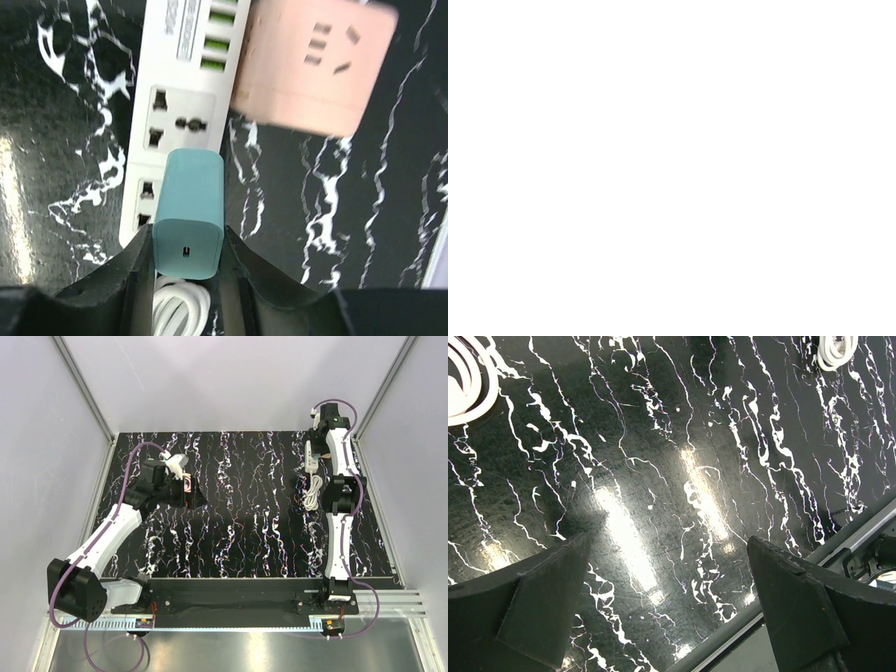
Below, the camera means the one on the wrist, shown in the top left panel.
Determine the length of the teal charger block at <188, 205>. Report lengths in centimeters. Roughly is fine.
I'd guess 6 centimeters.
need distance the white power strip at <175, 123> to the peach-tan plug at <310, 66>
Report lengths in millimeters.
roughly 69 millimeters
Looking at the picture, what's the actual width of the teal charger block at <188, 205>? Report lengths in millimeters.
25 millimeters
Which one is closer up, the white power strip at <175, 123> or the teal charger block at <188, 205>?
Should be the teal charger block.
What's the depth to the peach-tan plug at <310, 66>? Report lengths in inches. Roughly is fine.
Approximately 6 inches.
